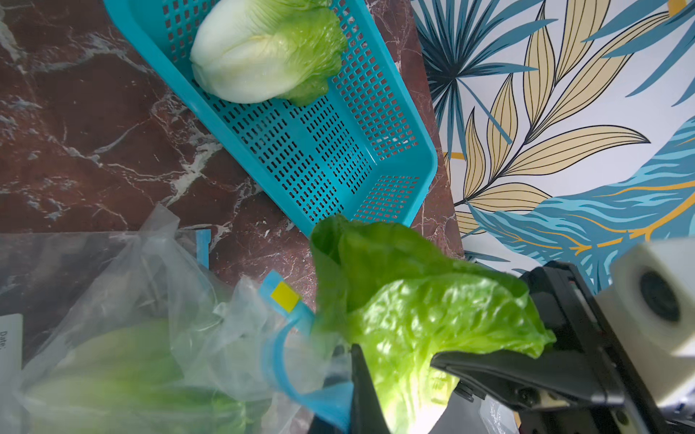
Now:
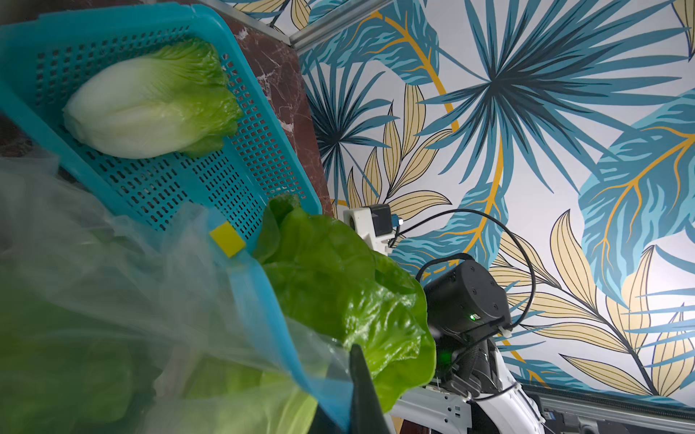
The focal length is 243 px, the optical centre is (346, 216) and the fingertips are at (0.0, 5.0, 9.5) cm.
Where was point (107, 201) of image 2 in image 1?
[234, 151]
